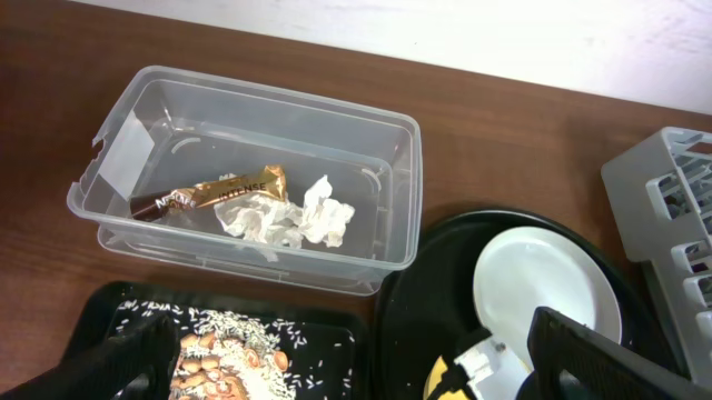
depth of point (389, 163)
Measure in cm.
48.9 centimeters
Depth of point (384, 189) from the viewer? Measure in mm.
484 millimeters
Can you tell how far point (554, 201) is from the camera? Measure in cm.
53.3 centimeters
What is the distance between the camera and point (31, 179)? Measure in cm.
41.9 centimeters
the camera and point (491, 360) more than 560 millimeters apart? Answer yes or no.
no
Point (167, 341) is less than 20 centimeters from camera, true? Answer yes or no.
yes
